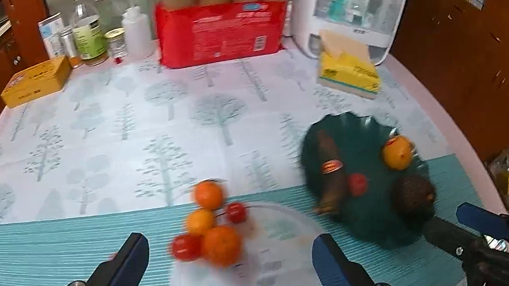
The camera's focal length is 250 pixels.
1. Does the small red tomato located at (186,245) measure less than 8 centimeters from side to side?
yep
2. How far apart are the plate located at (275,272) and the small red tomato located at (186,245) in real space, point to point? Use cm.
10.5 centimeters
